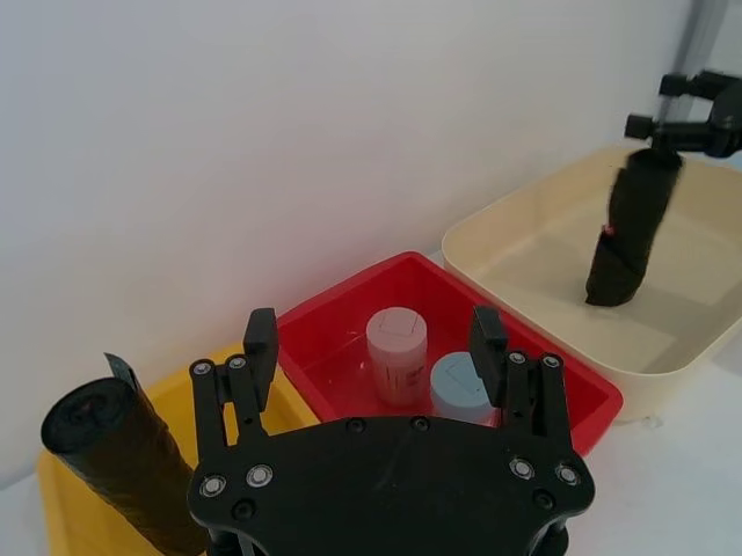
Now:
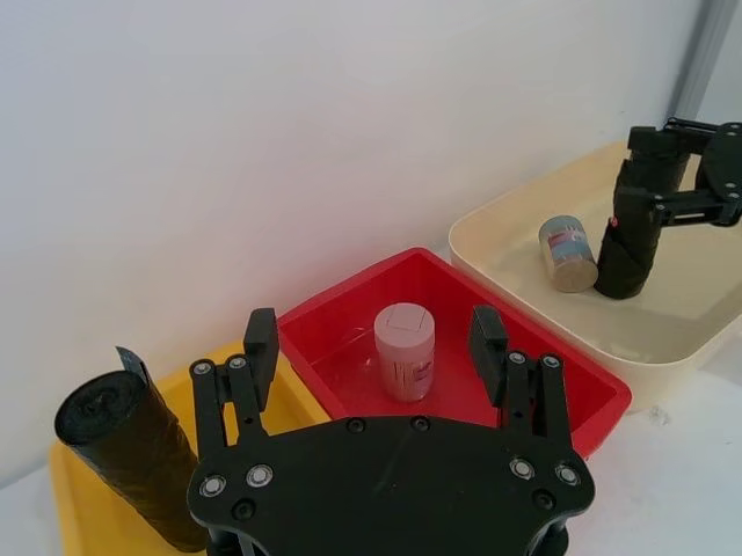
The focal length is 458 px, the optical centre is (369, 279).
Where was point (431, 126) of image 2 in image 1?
[425, 132]
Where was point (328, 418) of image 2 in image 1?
[320, 424]
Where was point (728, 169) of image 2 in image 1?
moved
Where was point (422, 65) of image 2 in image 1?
[415, 71]
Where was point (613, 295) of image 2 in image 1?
[606, 303]
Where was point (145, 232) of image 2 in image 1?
[136, 236]
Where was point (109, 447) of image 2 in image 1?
[97, 455]
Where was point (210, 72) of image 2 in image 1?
[202, 77]
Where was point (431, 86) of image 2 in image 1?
[424, 91]
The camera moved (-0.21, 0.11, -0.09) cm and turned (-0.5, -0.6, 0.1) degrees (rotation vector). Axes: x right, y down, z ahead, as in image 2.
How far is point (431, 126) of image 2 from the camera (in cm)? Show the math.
In image 1: (425, 132)
Lens distortion: small
With the camera's turn undone = (425, 132) rotated by (0.5, 0.6, -0.1) degrees = (430, 127)
Parallax in x = 430 − 431 = -1 px, too small to triangulate
Estimated depth ≈ 47.9 cm
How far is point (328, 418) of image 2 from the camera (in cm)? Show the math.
In image 1: (320, 424)
Lens distortion: small
With the camera's turn undone = (320, 424) rotated by (0.5, 0.6, -0.1) degrees = (325, 420)
Parallax in x = 325 − 328 = -3 px, too small to triangulate
Estimated depth ≈ 33.9 cm
